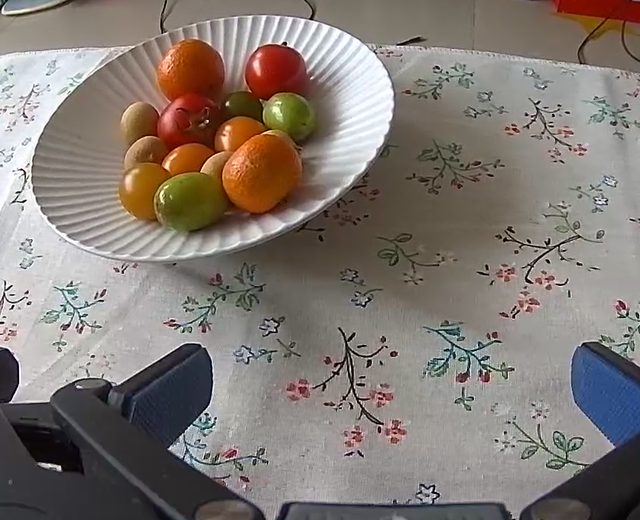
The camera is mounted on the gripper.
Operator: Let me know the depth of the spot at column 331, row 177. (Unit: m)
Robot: Roughly 0.264 m
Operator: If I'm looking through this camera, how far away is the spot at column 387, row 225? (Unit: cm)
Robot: Roughly 29.0 cm
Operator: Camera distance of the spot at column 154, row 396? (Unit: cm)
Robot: Roughly 10.3 cm
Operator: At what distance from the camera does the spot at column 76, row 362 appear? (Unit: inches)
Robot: Roughly 10.1 in
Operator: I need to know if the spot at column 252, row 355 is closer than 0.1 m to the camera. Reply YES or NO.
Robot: NO
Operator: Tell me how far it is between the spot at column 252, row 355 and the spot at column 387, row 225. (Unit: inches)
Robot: Roughly 3.8 in
